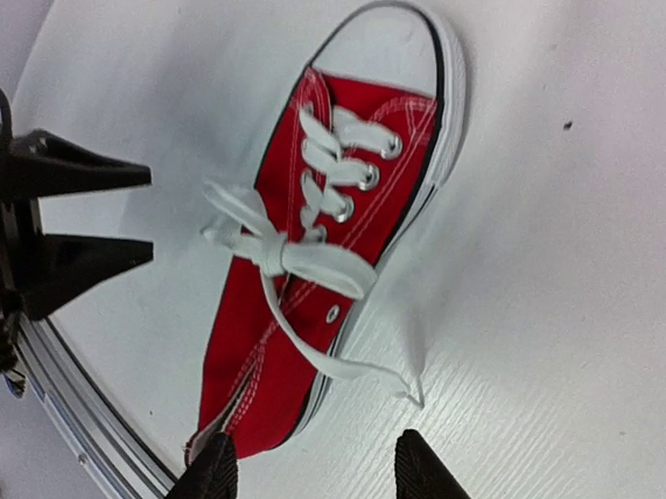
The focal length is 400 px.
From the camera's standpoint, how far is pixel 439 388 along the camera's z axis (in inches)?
7.50

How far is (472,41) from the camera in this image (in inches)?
7.26

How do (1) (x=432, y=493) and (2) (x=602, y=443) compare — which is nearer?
(1) (x=432, y=493)

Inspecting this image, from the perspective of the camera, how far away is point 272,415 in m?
0.17

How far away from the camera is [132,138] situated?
11.48 inches

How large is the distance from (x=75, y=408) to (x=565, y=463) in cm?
39.8

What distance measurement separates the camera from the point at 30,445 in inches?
14.72

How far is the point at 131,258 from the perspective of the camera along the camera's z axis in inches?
7.89

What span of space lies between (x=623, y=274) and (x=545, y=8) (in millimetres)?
141

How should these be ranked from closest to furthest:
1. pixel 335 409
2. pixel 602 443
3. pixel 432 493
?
pixel 432 493
pixel 602 443
pixel 335 409

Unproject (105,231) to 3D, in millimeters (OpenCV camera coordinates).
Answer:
(-192, -15, 303)

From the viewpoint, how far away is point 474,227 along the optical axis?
0.19 meters

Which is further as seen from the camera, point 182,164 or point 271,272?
point 182,164

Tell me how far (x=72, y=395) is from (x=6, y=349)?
0.27m

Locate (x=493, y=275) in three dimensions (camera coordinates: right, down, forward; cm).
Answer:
(7.7, 1.3, 18.1)

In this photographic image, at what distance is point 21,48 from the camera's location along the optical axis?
0.41 metres

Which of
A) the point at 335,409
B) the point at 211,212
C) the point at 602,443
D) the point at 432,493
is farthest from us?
the point at 211,212

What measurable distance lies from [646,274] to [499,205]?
0.08 m

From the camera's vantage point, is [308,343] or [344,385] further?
[344,385]

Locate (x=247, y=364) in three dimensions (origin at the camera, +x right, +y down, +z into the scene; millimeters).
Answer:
(-41, 55, 185)

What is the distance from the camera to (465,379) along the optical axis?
185 mm

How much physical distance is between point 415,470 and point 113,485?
34.3 cm

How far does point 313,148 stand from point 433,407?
5.53 inches
